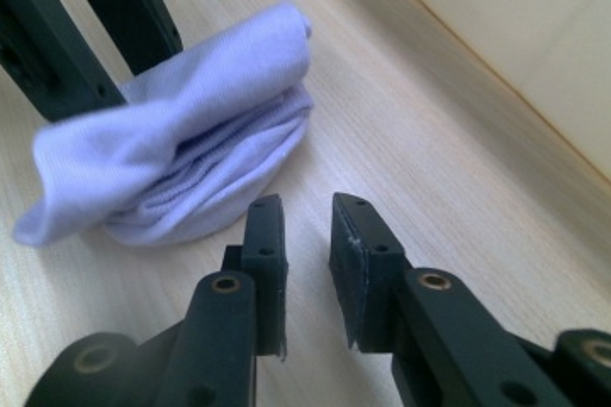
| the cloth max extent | 99 millimetres |
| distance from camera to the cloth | 104 millimetres |
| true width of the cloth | 56 millimetres |
